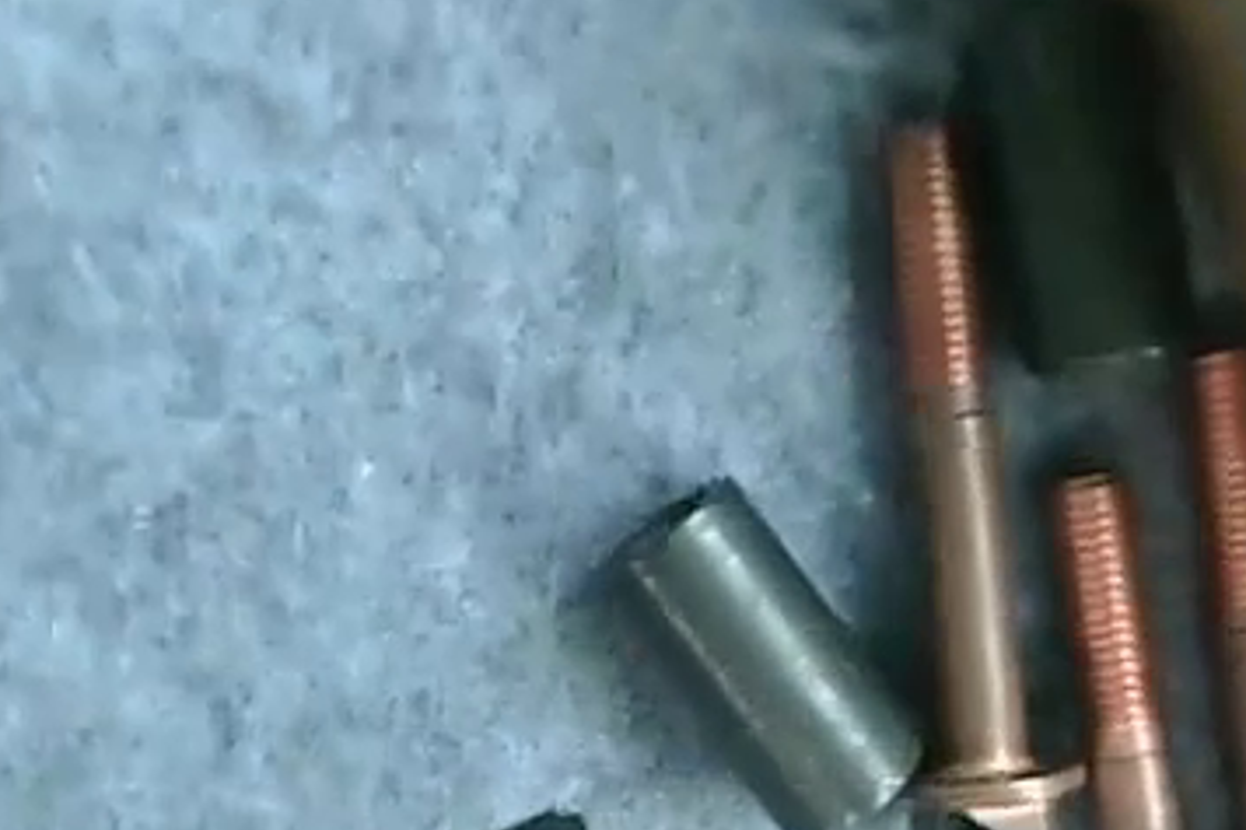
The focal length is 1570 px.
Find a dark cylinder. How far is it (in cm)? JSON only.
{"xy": [813, 726], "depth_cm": 15.3}
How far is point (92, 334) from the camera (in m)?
0.158
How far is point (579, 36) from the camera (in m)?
0.160
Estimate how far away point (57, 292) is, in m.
0.157
